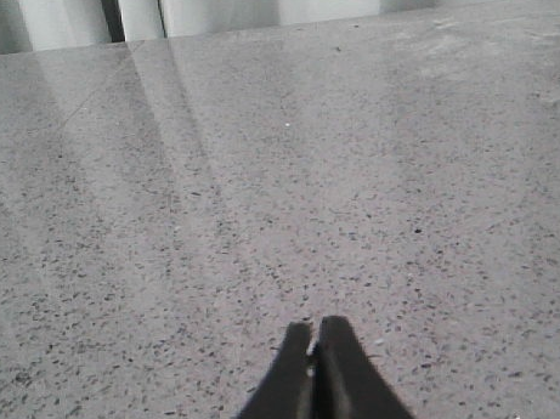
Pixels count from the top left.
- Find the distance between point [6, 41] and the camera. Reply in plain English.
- The camera sees point [6, 41] at a depth of 0.699 m.
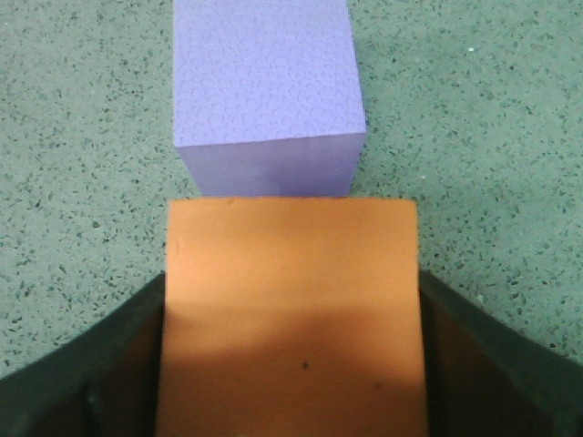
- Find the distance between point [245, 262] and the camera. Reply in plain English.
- The camera sees point [245, 262] at a depth of 0.097 m.
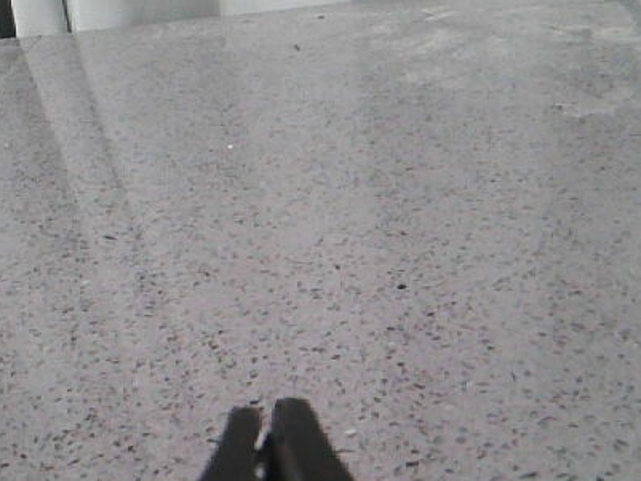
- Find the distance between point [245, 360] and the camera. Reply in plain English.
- The camera sees point [245, 360] at a depth of 0.253 m.
